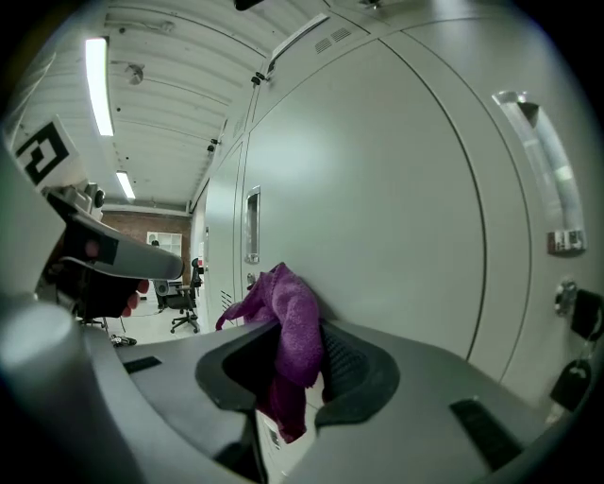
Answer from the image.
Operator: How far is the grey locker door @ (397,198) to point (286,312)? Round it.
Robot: 0.11 metres
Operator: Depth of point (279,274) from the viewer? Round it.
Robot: 0.12 metres
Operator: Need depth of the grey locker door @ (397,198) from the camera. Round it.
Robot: 0.07 metres
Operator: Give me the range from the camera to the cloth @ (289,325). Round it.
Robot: 0.09 metres
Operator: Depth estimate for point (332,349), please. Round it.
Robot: 0.07 metres
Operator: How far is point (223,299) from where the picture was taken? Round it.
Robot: 0.28 metres
